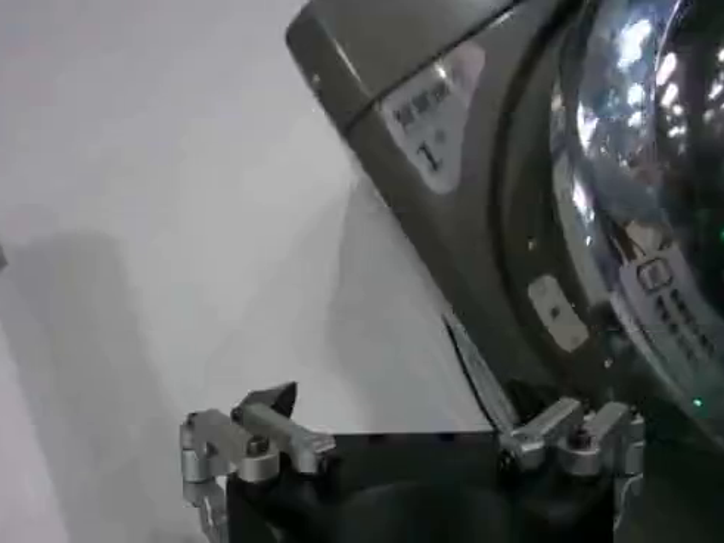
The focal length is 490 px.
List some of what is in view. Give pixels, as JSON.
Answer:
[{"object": "door", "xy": [680, 192]}]

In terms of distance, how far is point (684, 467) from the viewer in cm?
48.9

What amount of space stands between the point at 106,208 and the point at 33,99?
37.1 centimetres

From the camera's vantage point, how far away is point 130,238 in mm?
1346

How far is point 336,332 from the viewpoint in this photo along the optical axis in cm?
128.7

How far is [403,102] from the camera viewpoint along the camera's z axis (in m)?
0.522

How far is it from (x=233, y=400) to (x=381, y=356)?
1.347ft

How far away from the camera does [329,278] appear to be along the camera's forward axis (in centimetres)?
129.5

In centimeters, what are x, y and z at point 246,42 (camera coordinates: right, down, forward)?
(-30.9, -62.1, 133.7)

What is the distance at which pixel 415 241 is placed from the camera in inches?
21.60

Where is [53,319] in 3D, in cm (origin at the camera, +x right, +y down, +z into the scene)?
(-84.0, 13.2, 136.0)

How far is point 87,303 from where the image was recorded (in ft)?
4.437

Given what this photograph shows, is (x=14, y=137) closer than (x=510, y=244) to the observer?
No

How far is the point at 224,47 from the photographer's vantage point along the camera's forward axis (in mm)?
1342

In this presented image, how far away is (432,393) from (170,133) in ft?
3.244

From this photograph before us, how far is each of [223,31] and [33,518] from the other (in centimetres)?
142.2

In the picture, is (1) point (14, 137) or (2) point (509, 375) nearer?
(2) point (509, 375)
